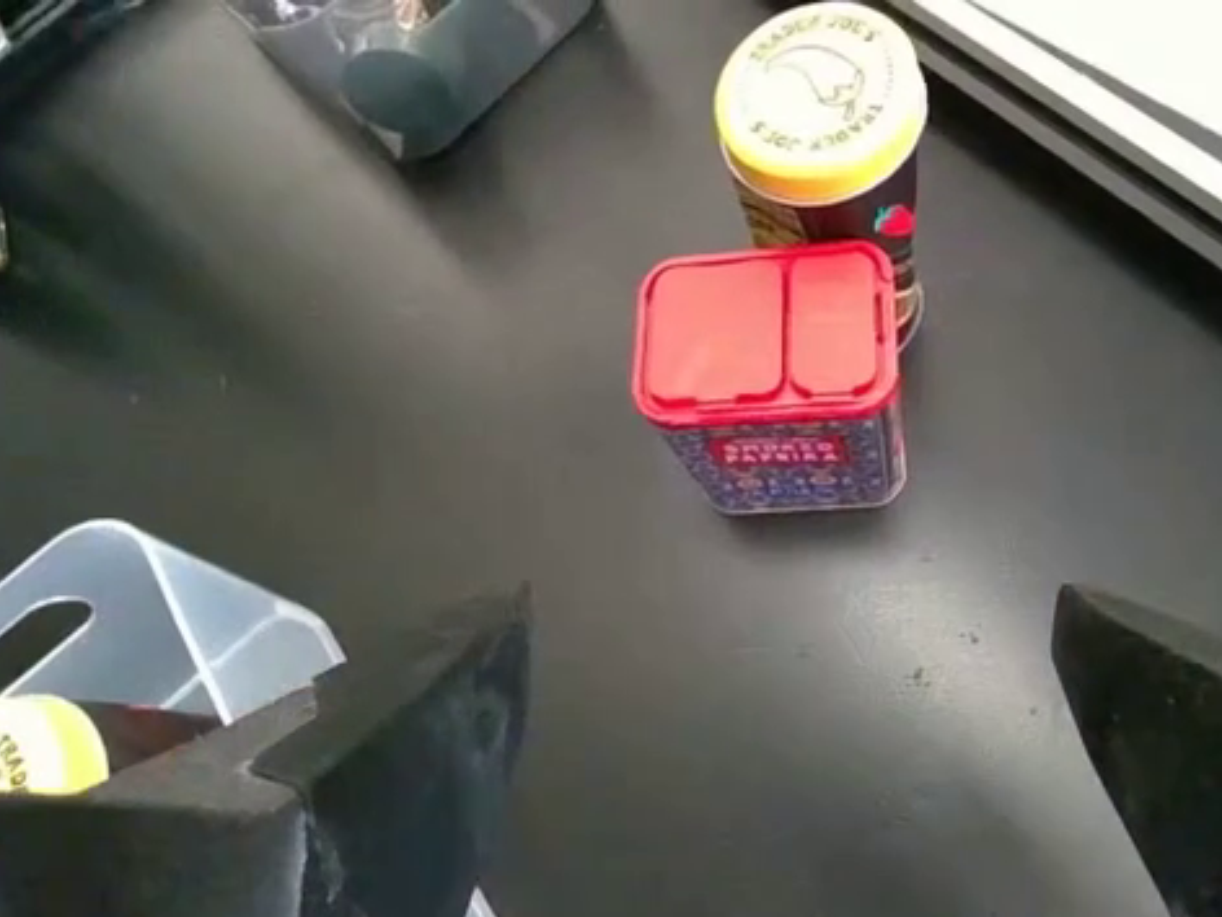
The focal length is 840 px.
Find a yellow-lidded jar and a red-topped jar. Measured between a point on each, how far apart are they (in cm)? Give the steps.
Yellow-lidded jar: at (824, 130), depth: about 19.3 cm
Red-topped jar: at (765, 376), depth: about 20.3 cm
Difference in the image plane: about 5.7 cm
Depth difference = 20.3 - 19.3 = 1.0 cm
Straight-line distance = sqrt(difference in the image plane^2 + depth difference^2) = sqrt(5.7^2 + 1.0^2) = 5.8 cm
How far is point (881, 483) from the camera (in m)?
0.251
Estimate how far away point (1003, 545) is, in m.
0.260
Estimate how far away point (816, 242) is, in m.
0.216
